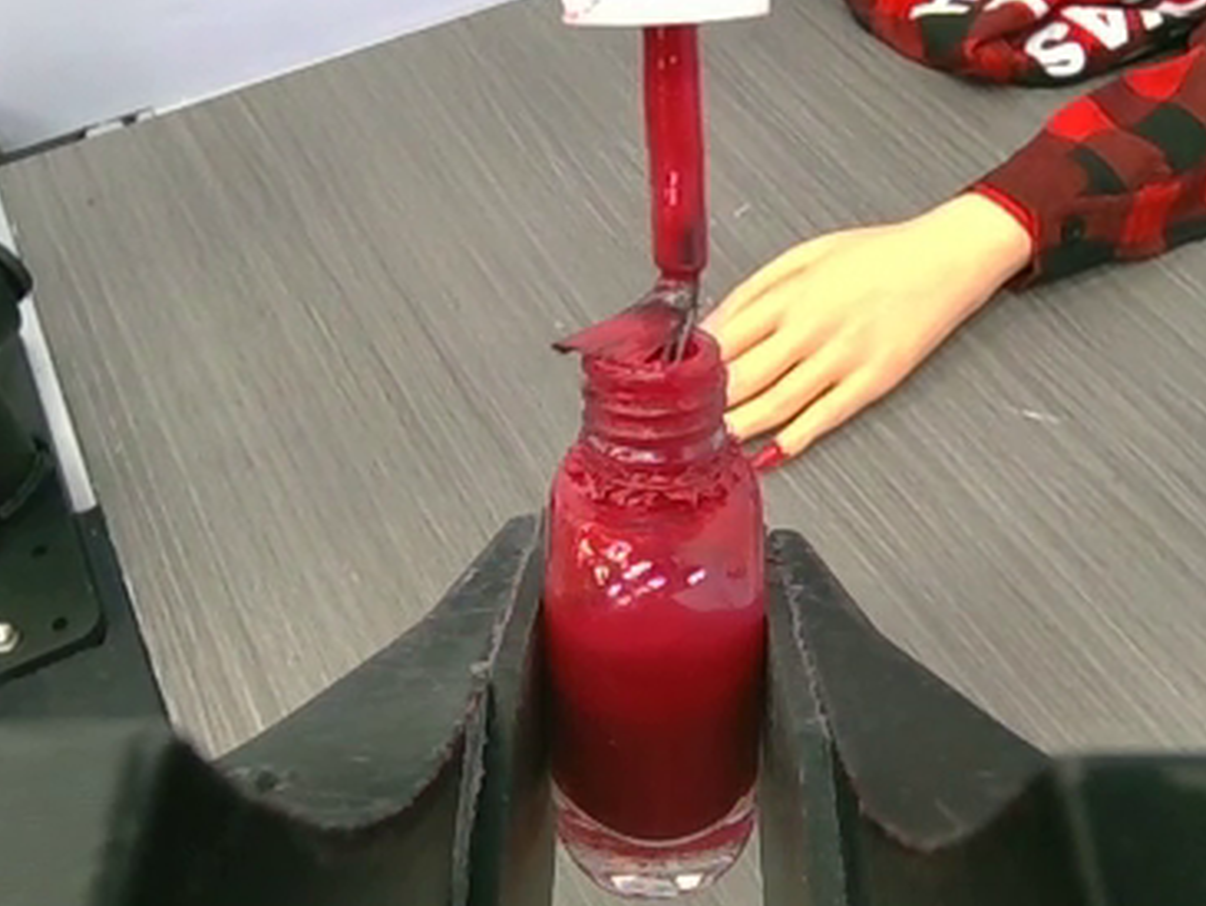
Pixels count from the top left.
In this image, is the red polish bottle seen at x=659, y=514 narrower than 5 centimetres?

yes

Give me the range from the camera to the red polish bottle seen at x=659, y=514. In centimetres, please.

10.9 centimetres

